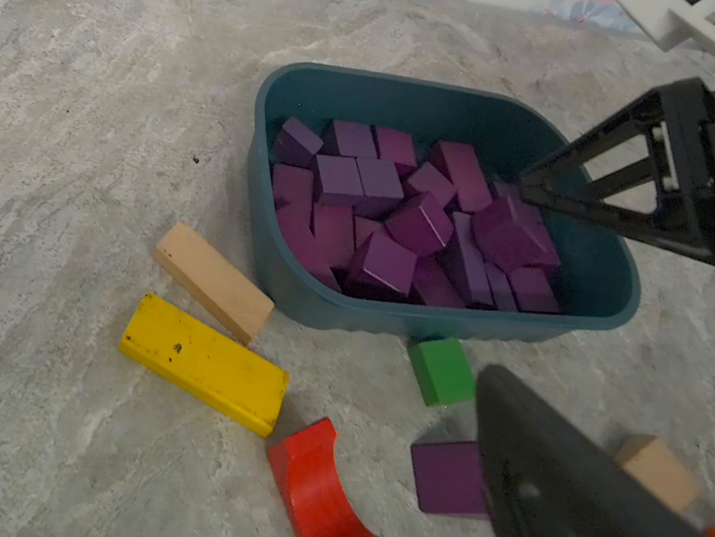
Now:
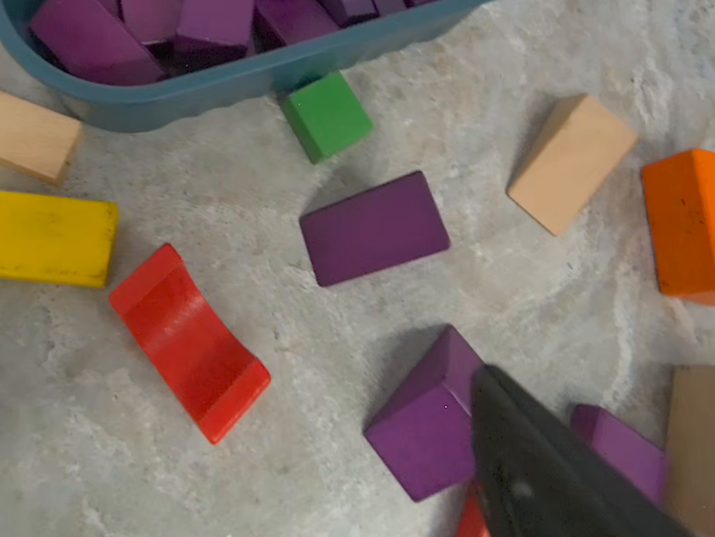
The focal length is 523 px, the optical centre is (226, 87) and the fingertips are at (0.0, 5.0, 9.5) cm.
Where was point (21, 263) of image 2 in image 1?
[221, 390]
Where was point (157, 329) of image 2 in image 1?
[300, 487]
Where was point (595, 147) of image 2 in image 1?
[662, 487]
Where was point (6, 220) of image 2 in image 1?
[217, 354]
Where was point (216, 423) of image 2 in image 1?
out of view
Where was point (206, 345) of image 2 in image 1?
[336, 518]
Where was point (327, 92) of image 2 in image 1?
[447, 352]
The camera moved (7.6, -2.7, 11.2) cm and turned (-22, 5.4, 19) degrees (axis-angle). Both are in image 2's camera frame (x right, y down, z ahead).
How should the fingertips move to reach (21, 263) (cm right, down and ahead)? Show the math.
In image 1: (221, 390)
Lens distortion: small
Corrected for the turn = (221, 390) rotated by (22, -5.4, -19) degrees = (232, 159)
Parallax in x = 232 − 21 = 211 px
Pixels from centre = 232 − 226 = 6 px
Depth = (focal length × move right − pixels from centre × move ahead) / parallax = (523 × 7.6 − 6 × 11.2) / 211 = (3974.8 − 67.2) / 211 = 3907.6 / 211 = 18.5 cm
Right of the camera ≈ -7.2 cm
Down from the camera ≈ 5.8 cm
Offset = (right, down, depth) − fingertips = (-7.2, 5.8, 18.5) − (0.0, 5.0, 9.5) = (-7.2, 0.8, 9.0) cm
Is that point where the fingertips would close? no
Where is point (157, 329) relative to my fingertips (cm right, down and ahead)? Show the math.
In image 1: (300, 487)
Lens distortion: small
Corrected for the turn = (300, 487) rotated by (22, -5.4, -19) degrees = (316, 202)
Parallax in x = 316 − 157 = 159 px
Pixels from centre = 316 − 226 = 90 px
Depth = (focal length × move right − pixels from centre × move ahead) / parallax = (523 × 7.6 − 90 × 11.2) / 159 = (3974.8 − 1008) / 159 = 2966.8 / 159 = 18.7 cm
Right of the camera ≈ -2.4 cm
Down from the camera ≈ 8.0 cm
Offset = (right, down, depth) − fingertips = (-2.4, 8.0, 18.7) − (0.0, 5.0, 9.5) = (-2.4, 3.0, 9.2) cm
Is that point where the fingertips would close? no
